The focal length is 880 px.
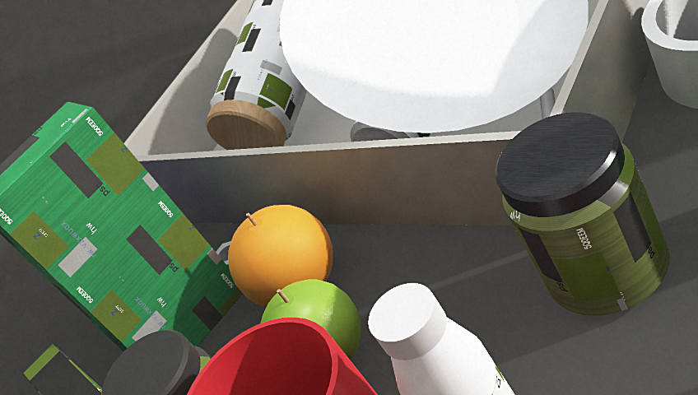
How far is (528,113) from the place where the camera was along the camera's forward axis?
63.1 centimetres

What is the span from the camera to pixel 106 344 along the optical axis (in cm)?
68.4

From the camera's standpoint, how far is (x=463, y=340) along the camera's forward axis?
14.60 inches

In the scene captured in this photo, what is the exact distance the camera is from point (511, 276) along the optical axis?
0.531 m

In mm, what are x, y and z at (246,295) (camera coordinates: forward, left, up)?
(587, 69, -65)

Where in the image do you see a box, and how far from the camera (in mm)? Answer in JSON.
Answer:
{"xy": [109, 233], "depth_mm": 567}

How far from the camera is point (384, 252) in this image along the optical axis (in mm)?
603

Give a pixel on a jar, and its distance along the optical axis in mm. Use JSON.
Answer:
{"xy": [583, 213], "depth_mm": 428}

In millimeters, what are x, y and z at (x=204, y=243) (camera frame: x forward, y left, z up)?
(616, 101, -33)

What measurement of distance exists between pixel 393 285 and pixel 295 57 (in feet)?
0.618

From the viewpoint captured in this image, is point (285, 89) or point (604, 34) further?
point (285, 89)

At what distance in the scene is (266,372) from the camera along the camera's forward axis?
45.1cm

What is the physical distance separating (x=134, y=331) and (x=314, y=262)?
0.434 ft

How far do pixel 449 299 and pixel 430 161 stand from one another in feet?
0.283

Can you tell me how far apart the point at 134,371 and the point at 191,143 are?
0.364 meters

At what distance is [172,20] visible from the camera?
1.121 metres

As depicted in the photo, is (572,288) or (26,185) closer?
(572,288)

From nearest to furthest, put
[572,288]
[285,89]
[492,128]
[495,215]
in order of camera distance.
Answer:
[572,288] → [495,215] → [492,128] → [285,89]

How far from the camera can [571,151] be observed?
438 mm
